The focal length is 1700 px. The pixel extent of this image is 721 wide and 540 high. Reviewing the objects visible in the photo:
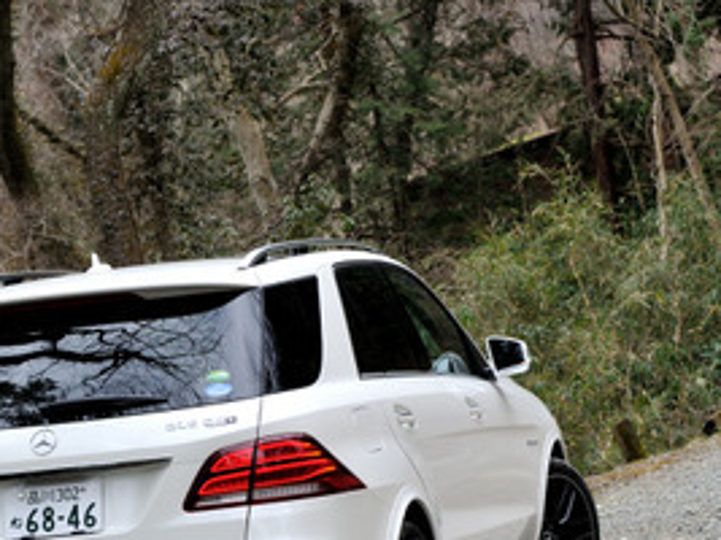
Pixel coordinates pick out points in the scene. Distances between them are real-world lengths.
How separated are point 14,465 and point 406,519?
1.42 m

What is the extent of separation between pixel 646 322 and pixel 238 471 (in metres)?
14.7

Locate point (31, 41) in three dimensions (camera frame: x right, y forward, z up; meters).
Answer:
(-6.11, 32.02, 4.23)

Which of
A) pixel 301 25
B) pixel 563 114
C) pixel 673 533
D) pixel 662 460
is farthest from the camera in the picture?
pixel 563 114

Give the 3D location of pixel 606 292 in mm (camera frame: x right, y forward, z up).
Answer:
(2925, 20186, -273)

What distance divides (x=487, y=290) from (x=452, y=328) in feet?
40.9

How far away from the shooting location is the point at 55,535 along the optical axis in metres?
5.39

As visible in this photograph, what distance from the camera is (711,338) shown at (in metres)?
19.8

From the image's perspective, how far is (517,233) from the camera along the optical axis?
21337mm

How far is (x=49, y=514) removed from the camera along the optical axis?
5416 mm

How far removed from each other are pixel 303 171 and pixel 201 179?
9.96ft

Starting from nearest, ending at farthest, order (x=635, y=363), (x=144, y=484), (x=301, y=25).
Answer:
(x=144, y=484) < (x=635, y=363) < (x=301, y=25)

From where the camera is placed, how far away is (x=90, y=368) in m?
5.63

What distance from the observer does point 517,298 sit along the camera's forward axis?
20146mm

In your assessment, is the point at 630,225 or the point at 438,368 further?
the point at 630,225

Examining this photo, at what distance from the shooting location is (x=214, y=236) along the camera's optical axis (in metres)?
21.4

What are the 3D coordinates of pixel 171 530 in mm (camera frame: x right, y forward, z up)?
(-590, 5330, -815)

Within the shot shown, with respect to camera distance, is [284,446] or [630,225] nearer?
[284,446]

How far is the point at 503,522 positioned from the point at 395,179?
75.2 ft

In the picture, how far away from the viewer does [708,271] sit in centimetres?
2015

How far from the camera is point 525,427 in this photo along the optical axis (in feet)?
25.3

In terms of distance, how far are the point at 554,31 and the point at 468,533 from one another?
947 inches

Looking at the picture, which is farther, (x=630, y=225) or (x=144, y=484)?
(x=630, y=225)
